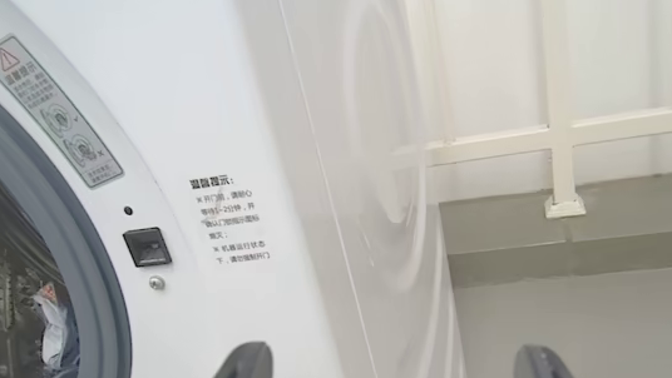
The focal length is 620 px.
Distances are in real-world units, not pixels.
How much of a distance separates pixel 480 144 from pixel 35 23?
1006 millimetres

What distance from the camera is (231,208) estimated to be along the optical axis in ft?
0.996

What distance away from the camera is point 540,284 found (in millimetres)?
1101

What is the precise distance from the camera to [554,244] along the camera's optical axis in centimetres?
109.2

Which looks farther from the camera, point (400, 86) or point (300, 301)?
point (400, 86)

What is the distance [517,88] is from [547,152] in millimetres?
144

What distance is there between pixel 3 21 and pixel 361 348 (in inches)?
9.72

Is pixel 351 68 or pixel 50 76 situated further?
pixel 351 68

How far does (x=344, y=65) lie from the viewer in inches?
16.17

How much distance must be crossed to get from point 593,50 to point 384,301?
91.4cm

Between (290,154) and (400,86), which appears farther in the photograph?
(400,86)

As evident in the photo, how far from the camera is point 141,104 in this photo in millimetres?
296

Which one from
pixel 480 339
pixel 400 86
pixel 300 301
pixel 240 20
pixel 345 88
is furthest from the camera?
pixel 480 339

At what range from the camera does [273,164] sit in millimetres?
291

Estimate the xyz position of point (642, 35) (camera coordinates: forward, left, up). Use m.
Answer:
(1.130, -0.544, 0.271)

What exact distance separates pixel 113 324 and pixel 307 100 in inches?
7.02

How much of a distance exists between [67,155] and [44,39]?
0.189 feet

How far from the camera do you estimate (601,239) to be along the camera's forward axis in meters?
1.068

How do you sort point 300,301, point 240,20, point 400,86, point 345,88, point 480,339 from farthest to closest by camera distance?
point 480,339 > point 400,86 > point 345,88 > point 300,301 > point 240,20

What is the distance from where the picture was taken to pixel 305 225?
304 millimetres

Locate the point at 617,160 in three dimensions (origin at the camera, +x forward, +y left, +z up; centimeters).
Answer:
(126.8, -57.7, 5.9)

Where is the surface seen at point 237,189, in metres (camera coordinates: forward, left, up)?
(0.300, 0.047, -0.001)

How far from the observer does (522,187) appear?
129.0 cm
